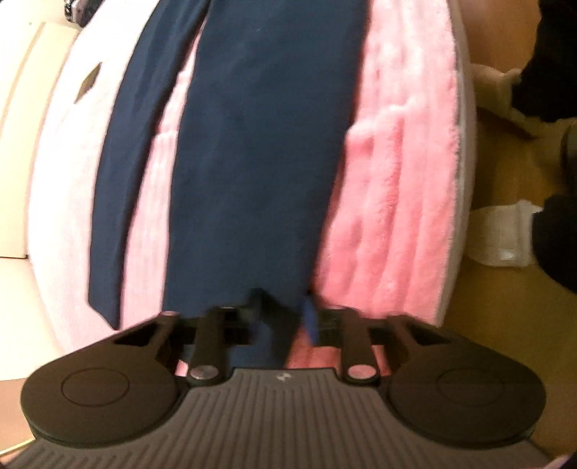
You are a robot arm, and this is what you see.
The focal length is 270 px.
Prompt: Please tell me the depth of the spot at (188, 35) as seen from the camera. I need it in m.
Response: 0.242 m

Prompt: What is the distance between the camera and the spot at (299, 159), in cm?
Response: 15.5 cm

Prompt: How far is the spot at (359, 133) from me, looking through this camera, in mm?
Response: 141 mm

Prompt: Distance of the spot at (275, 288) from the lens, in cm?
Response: 15.5 cm

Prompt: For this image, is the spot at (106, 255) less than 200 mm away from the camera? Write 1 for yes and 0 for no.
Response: 0

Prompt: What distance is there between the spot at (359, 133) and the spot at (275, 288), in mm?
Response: 101 mm

